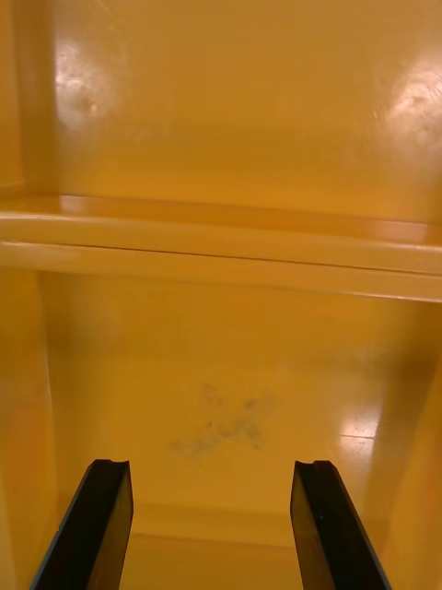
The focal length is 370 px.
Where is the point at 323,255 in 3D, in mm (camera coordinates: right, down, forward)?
(56, -20, 184)

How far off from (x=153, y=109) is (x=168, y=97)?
0.45 inches

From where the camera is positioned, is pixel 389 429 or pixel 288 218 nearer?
pixel 288 218

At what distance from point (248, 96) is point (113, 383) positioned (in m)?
0.225

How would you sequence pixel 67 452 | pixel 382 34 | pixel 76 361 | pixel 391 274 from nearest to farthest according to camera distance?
1. pixel 391 274
2. pixel 382 34
3. pixel 76 361
4. pixel 67 452

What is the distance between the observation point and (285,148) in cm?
22.8

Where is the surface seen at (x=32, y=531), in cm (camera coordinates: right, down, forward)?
(-14.3, 18.7, 28.4)

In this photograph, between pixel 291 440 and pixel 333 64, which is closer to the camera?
pixel 333 64

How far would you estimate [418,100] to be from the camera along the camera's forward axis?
21.7 centimetres

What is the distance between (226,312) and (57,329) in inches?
5.03

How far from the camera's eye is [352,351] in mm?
271

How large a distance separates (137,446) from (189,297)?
14.1 cm

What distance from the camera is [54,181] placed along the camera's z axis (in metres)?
0.238

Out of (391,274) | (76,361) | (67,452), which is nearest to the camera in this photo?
(391,274)

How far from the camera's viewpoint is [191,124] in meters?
0.225

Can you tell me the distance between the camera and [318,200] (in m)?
0.238

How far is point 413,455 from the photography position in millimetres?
296

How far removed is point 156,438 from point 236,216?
0.194 metres

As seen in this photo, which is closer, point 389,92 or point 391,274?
point 391,274

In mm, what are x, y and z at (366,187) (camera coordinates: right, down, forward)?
(99, -69, 234)

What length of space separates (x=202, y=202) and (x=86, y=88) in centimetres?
9.8

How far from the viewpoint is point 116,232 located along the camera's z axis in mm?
185

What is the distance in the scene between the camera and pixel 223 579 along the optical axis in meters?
0.310
